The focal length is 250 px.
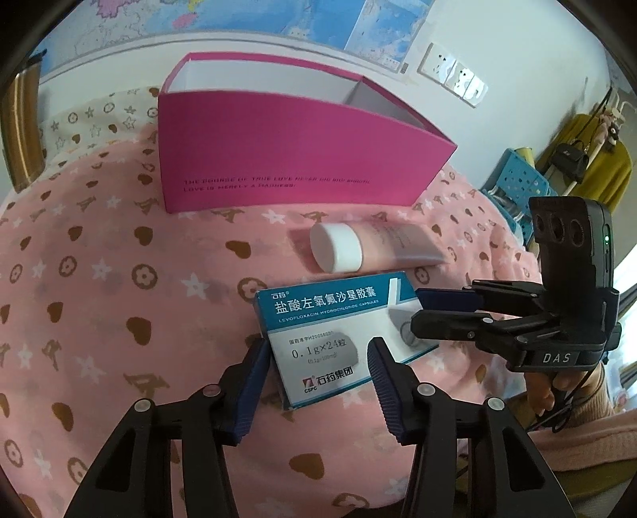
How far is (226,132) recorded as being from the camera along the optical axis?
0.442ft

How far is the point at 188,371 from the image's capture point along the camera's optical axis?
11.5 cm

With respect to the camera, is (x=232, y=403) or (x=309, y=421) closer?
(x=232, y=403)

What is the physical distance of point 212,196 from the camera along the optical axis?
178 millimetres

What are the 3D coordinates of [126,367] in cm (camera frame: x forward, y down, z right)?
(10.1, 5.1, -11.0)

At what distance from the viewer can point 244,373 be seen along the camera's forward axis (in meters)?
0.08

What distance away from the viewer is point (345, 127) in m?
0.16

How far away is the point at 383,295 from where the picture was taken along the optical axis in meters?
0.15

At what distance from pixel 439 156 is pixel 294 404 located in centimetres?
26.9

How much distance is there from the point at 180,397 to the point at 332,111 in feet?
0.68

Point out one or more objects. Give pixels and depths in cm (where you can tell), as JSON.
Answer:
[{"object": "gold tumbler", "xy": [24, 120]}, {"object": "white cap", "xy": [337, 248], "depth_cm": 16.2}, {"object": "blue perforated basket", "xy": [522, 179]}, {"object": "open magenta box", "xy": [279, 159], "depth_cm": 17.2}, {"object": "pink patterned blanket", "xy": [100, 299]}, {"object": "white-and-teal medicine box", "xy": [319, 311], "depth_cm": 13.1}]

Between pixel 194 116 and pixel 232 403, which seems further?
pixel 194 116

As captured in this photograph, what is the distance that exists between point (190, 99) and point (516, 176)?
0.98m

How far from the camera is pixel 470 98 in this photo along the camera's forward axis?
0.41m

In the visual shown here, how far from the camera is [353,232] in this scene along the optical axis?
6.82 inches

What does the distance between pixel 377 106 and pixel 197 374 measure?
399mm

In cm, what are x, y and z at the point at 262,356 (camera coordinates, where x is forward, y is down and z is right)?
(10.3, 3.4, -2.5)
